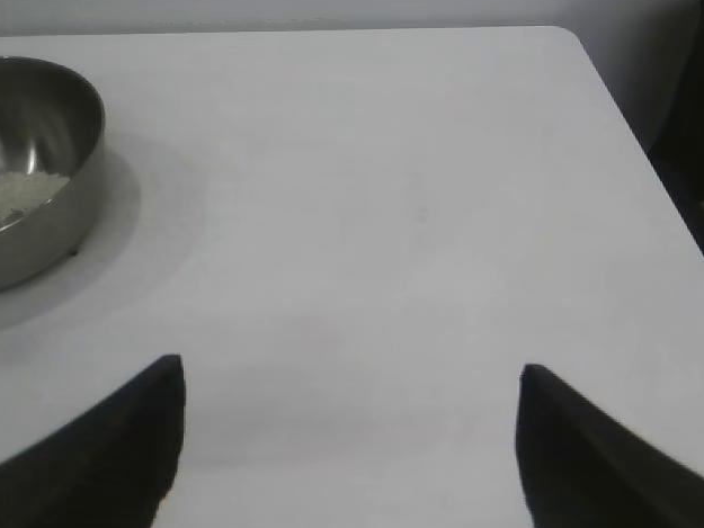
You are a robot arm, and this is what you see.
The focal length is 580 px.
Operator: What is the Euclidean distance between the spot at (633, 179) and the spot at (549, 502) in m?
Robot: About 0.463 meters.
Operator: 0.5 meters — is the spot at (359, 368) closer than that to the camera? Write 1 for yes and 0 for no.
Robot: 1
Operator: please estimate depth for the spot at (627, 359)
Answer in m.
Robot: About 0.383 meters.
Operator: How far off is the spot at (633, 179) from whoever took this picture in m?
Robot: About 0.495 meters.
Operator: Say whether the spot at (94, 293) sits closer to the lens than the spot at (549, 502) does. Write 1 for yes and 0 for no.
Robot: 0
Operator: Depth of the spot at (72, 244) from the viewer in m?
Robot: About 0.428 meters.
Operator: Estimate the distance between the camera and the spot at (437, 23). Answer in m.
Robot: About 0.696 meters.
